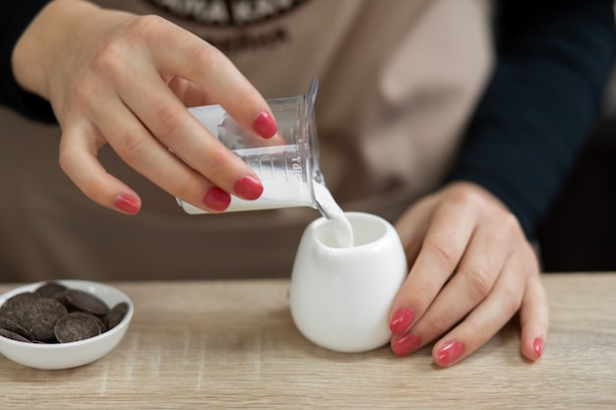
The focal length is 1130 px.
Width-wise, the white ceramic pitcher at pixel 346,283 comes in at 2.2 in.
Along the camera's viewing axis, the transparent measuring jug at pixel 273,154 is 23.3 in out.
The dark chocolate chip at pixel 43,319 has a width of 0.9 in.
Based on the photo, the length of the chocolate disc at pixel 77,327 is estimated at 0.9 in.
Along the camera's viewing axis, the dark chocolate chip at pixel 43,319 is 23.9 in out.
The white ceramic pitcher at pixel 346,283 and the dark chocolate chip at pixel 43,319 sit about 6.5 in from each other.
